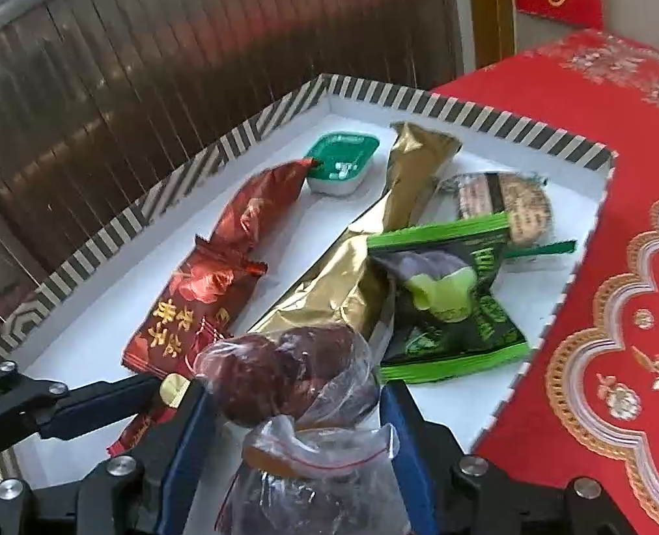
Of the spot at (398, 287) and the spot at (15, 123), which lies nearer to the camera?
the spot at (398, 287)

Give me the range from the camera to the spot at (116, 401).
13.9 cm

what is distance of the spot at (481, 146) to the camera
23.6 cm

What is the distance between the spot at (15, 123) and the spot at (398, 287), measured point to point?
40.4 cm

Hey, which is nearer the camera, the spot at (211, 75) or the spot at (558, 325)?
the spot at (558, 325)

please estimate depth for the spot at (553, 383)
14.3 cm

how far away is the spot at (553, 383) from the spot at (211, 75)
44.1 cm

